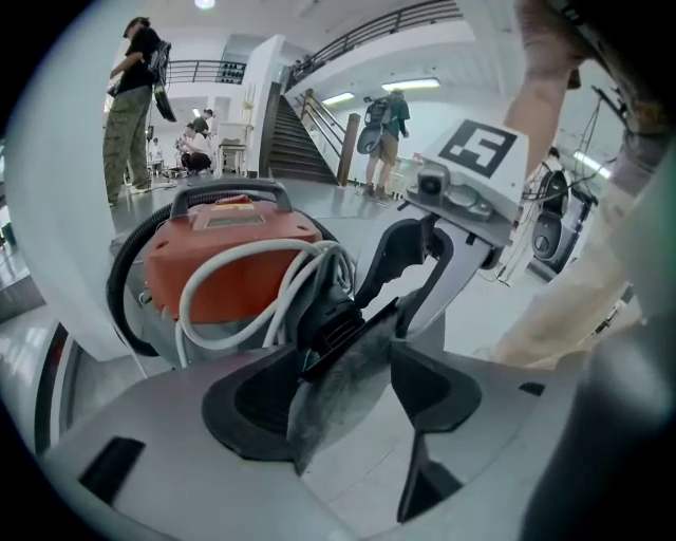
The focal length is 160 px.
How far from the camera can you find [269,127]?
60.39 inches

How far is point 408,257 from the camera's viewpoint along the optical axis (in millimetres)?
167

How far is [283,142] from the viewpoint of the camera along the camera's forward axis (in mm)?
2357

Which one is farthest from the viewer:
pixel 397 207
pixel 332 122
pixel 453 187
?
pixel 332 122

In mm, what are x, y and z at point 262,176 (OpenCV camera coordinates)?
(-1043, -1212, 1824)

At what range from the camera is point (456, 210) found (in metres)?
0.112

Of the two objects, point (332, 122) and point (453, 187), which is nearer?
point (453, 187)

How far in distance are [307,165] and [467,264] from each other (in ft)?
9.775

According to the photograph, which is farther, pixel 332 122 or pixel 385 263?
pixel 332 122

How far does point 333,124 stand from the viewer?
251.0 cm

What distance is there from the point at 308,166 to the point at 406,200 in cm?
287.8

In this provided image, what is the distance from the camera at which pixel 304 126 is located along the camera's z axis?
300.1 centimetres

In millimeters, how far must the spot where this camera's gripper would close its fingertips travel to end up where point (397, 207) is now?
129

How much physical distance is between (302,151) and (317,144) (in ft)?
2.234

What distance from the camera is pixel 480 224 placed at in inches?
4.12

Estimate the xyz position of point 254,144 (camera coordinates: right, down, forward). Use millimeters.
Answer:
(-1091, -1556, 1553)

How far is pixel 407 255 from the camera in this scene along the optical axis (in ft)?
0.541

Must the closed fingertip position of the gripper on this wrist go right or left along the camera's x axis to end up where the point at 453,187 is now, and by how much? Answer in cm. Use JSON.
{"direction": "right", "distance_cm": 8.9}

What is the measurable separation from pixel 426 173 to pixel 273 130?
96.55 inches

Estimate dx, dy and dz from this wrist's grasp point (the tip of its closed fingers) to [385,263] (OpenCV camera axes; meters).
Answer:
(0.033, -0.058, 0.037)

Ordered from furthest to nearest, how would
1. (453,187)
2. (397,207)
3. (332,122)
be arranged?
(332,122), (397,207), (453,187)

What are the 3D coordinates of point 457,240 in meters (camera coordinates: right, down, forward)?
(0.095, -0.023, 0.112)

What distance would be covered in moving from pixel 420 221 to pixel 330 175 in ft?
9.729

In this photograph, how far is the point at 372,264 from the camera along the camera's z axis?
0.135 m

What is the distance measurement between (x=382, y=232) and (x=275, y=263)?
0.319 ft
